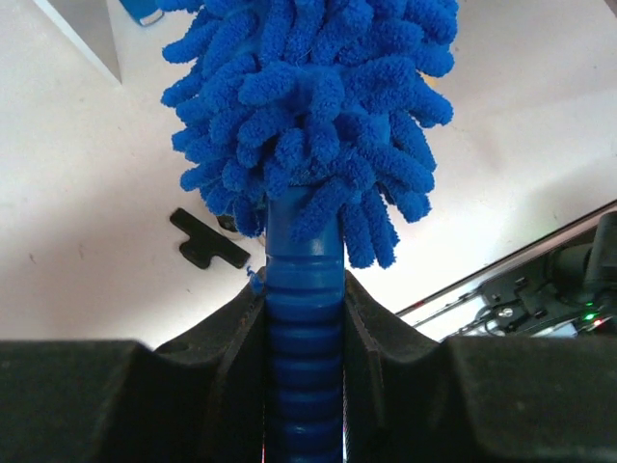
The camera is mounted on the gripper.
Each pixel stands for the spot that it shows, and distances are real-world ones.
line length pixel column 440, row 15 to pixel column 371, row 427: 3.9 inches
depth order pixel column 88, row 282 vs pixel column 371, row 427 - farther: Pixel column 88, row 282
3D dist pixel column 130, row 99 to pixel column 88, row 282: 8.8 inches
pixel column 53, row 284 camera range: 16.6 inches
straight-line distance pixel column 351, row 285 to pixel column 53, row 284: 16.7 inches
